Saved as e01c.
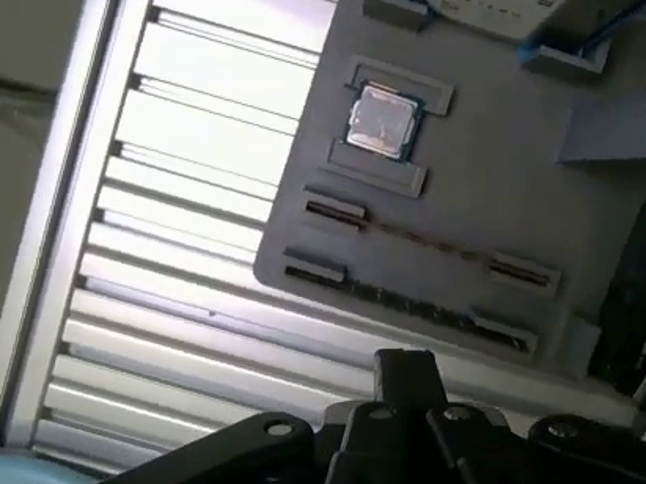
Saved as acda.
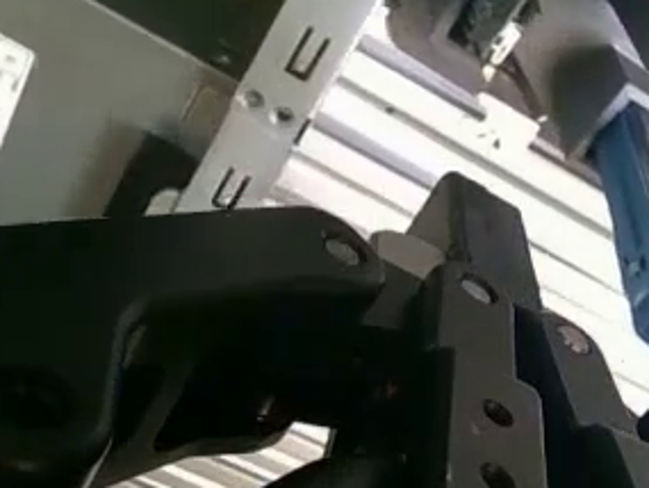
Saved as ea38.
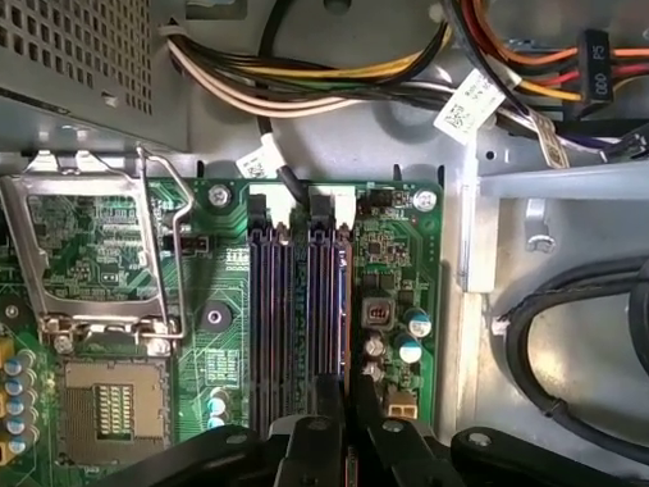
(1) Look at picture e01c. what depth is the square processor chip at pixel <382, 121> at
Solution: 32.8 centimeters
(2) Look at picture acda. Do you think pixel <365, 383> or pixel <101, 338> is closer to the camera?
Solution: pixel <101, 338>
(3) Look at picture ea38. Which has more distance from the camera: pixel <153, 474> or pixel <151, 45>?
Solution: pixel <151, 45>
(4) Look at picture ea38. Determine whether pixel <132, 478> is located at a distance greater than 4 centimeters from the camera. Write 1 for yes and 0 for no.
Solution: 1
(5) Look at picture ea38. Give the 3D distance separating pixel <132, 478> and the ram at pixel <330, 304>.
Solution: 8.4 centimeters
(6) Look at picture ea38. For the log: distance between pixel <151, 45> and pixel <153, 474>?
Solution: 11.4 centimeters
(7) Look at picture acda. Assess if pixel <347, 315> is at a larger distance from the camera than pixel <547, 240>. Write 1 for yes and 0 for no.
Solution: 0
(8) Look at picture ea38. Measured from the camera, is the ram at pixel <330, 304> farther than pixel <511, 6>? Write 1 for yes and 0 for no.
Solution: 1
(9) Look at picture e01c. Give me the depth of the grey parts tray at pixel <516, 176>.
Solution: 33.9 centimeters
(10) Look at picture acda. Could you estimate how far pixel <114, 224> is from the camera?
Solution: 9.9 centimeters
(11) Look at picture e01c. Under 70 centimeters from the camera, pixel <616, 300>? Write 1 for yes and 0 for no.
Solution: 1
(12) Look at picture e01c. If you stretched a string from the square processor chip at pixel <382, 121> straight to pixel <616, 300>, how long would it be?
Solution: 15.2 centimeters
